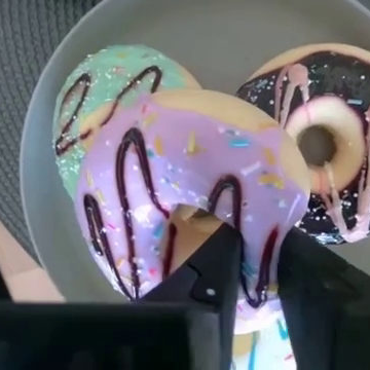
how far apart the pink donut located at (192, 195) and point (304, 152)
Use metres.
approx 0.069 metres
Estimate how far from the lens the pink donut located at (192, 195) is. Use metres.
Approximately 0.098 metres.
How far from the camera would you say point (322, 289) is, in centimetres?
Estimated at 6.5 centimetres.
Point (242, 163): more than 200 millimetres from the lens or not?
Nope.
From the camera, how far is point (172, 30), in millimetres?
Maybe 160 millimetres.
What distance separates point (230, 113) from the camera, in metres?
Estimated at 0.093 metres.
